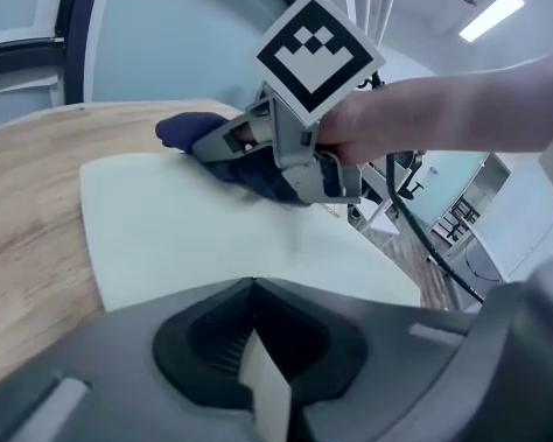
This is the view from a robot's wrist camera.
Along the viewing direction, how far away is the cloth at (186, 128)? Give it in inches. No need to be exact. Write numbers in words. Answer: six inches
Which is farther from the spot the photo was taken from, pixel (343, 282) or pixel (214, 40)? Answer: pixel (214, 40)
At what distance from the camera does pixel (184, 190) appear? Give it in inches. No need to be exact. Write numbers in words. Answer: six inches
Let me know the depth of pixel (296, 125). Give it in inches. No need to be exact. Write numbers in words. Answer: four inches
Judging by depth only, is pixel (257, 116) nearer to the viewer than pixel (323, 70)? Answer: no
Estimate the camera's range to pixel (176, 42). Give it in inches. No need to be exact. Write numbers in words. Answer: twenty-two inches
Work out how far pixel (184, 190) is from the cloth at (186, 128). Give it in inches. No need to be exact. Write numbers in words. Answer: three inches
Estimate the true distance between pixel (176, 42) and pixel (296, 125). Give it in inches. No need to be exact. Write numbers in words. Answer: forty-five inches
